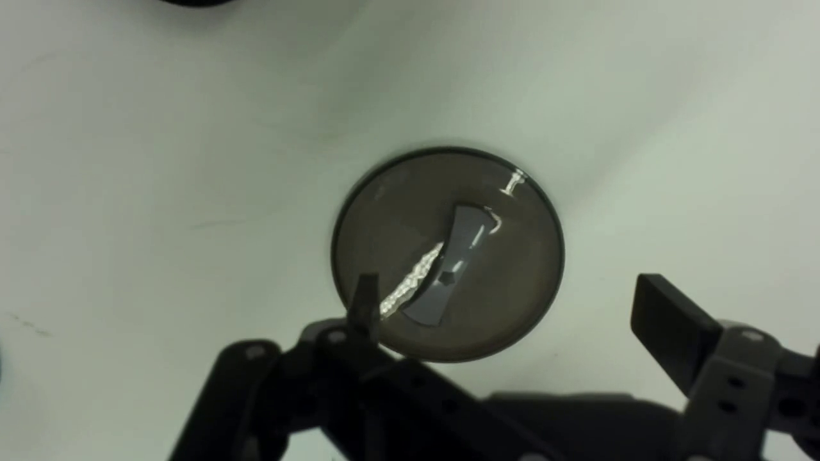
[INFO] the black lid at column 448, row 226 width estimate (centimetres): 11.5
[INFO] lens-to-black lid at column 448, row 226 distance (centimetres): 22.6
